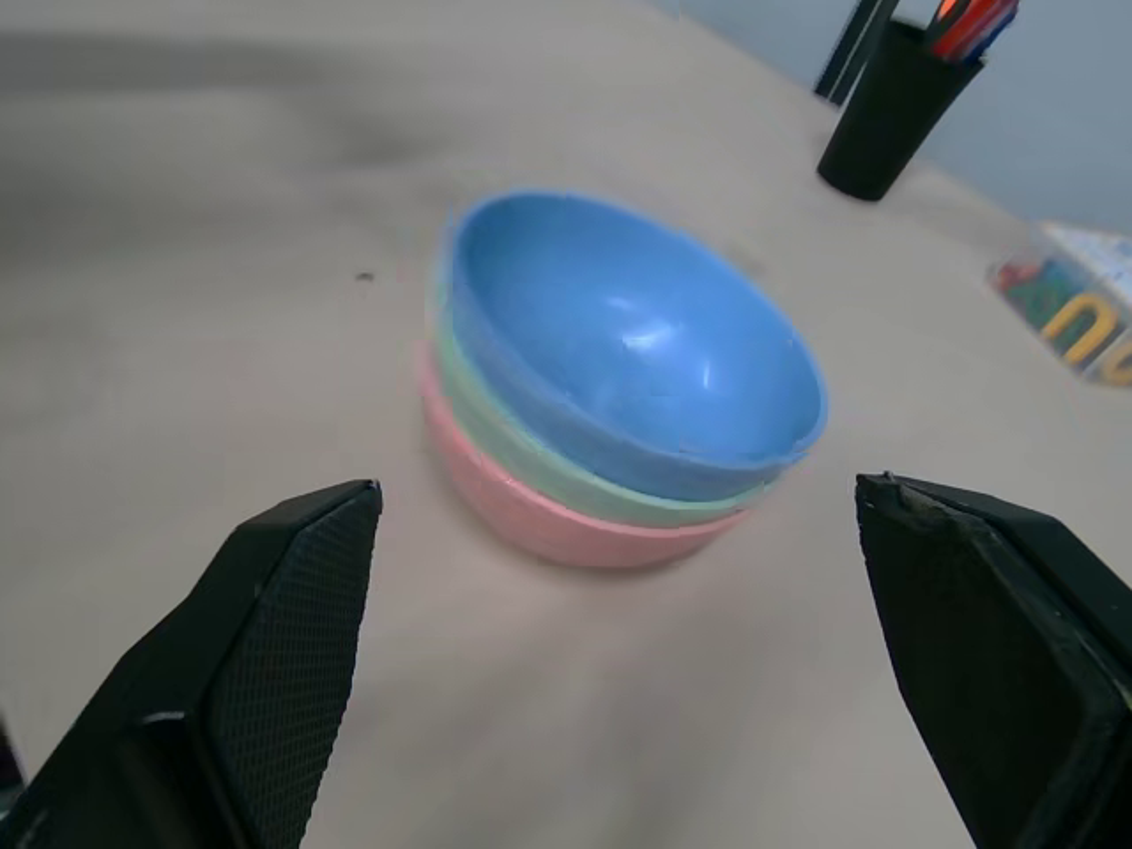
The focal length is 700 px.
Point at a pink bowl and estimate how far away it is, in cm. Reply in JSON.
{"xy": [533, 515], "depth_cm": 22.5}
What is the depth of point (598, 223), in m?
0.289
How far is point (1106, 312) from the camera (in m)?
0.471
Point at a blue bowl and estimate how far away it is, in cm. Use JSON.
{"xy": [627, 344], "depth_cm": 30.5}
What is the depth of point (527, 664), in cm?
23.0
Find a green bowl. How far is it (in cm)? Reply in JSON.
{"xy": [533, 453], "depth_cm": 21.0}
